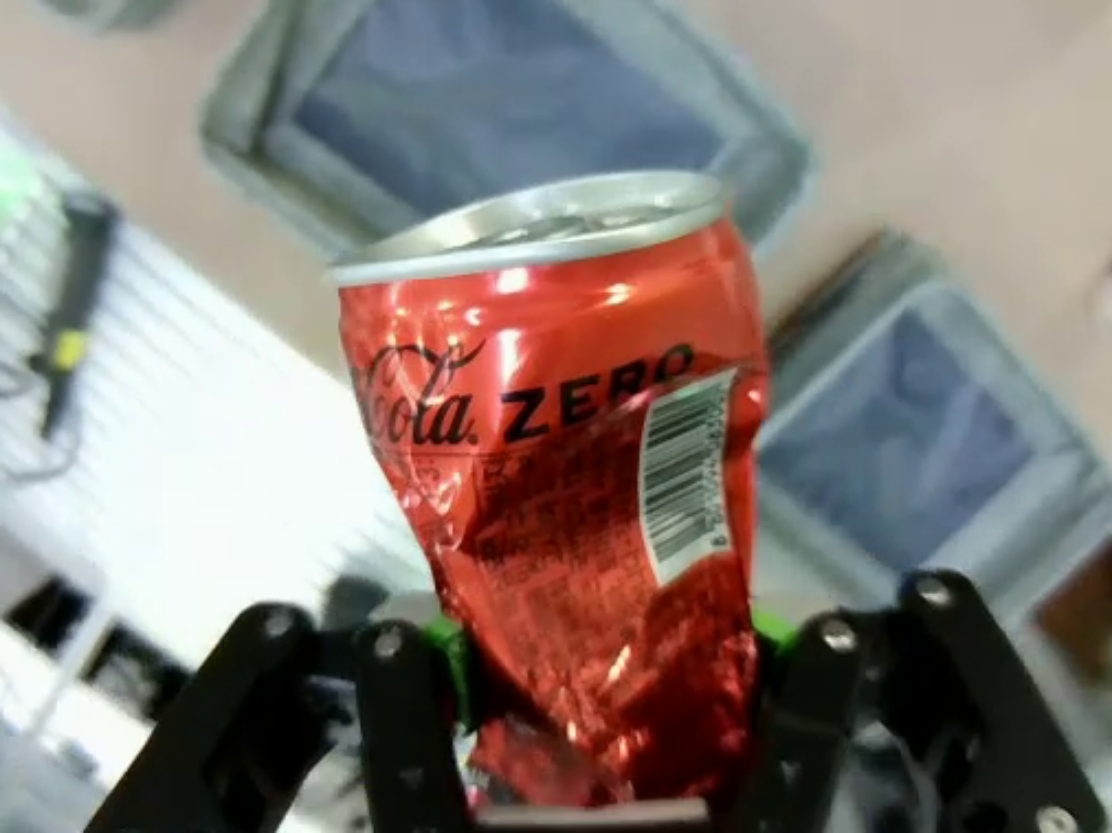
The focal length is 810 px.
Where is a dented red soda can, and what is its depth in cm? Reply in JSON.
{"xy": [557, 341], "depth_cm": 9.2}
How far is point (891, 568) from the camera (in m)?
0.59
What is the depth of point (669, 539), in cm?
10.5
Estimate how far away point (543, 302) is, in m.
0.09
